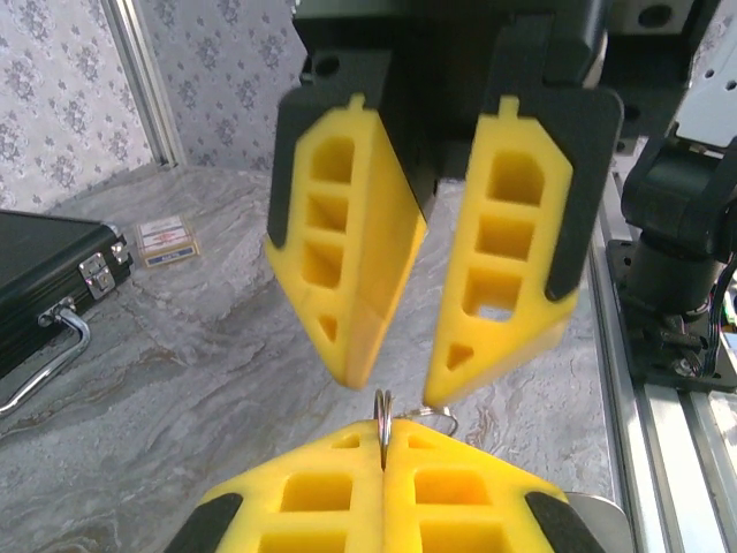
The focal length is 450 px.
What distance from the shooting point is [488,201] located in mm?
90

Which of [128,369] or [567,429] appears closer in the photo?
[567,429]

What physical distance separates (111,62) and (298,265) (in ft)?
2.703

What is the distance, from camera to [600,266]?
456 mm

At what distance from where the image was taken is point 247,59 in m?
0.718

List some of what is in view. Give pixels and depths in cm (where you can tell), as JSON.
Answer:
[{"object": "small card", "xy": [167, 240], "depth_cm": 51.2}, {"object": "keyring", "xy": [382, 417]}]

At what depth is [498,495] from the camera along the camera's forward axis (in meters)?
0.063

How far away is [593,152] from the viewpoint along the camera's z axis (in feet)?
0.274

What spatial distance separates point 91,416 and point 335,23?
0.346 m

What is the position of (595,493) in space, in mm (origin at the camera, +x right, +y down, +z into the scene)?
(133, 129, 268)

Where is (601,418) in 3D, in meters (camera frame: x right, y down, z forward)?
(0.158, 0.098, 0.310)

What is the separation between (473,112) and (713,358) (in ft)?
1.069

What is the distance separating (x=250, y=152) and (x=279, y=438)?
2.060 feet

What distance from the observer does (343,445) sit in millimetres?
80

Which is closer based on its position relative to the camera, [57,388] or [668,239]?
[668,239]

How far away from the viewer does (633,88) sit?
108mm

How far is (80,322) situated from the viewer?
0.397m
